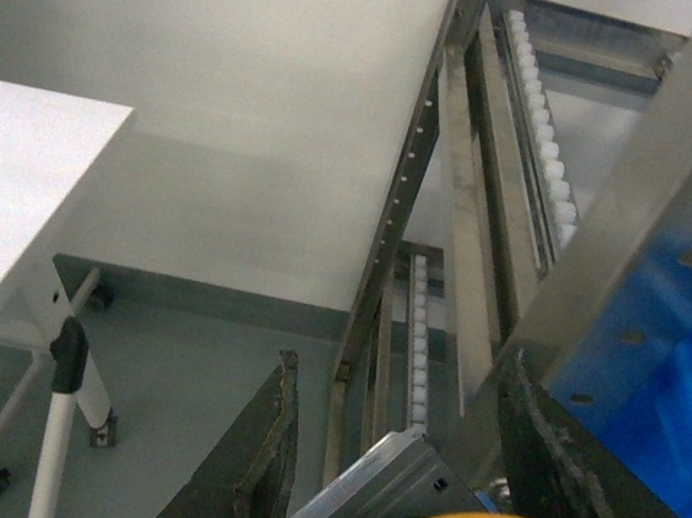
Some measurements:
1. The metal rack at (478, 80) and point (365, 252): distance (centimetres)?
around 59.0 cm
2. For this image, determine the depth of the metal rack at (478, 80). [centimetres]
around 78.3 cm
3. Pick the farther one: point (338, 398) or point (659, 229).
point (338, 398)
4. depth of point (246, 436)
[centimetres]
around 8.0 cm
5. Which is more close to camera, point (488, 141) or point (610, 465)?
point (610, 465)
